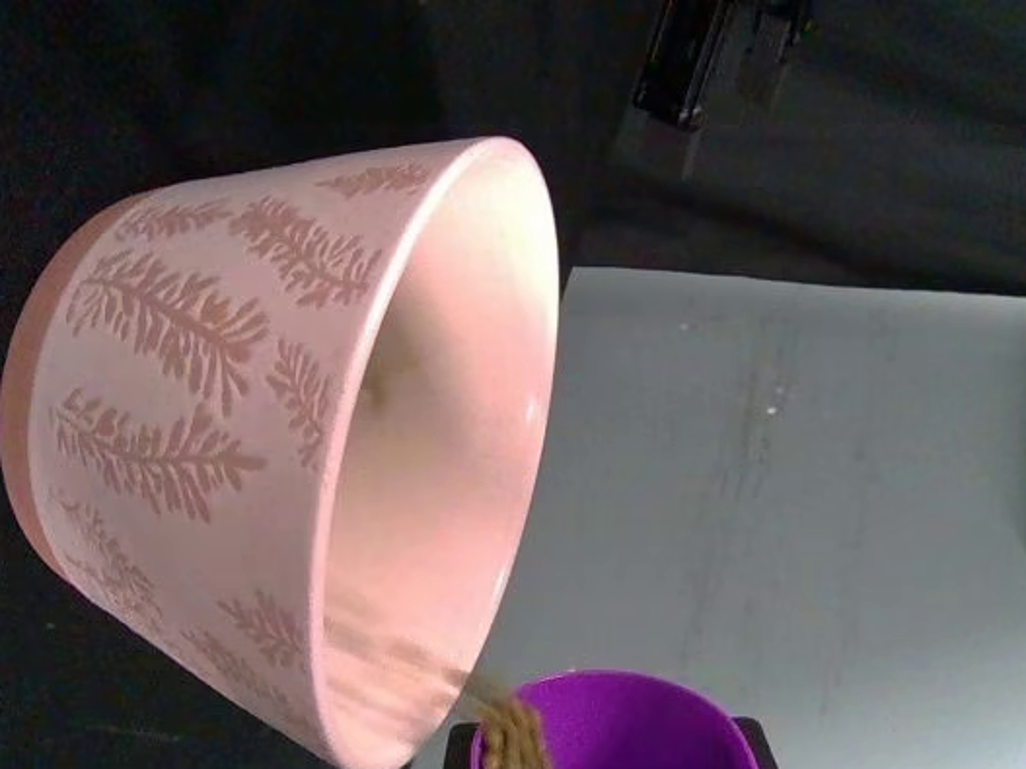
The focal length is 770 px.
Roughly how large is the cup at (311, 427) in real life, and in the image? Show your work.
True span: about 13.1 cm
Edges: (10, 352), (532, 482)
Span in pixels = sqrt((532 - 10)^2 + (482 - 352)^2) = 538 px
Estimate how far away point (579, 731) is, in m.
0.160
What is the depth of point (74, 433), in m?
0.122
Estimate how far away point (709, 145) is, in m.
0.794
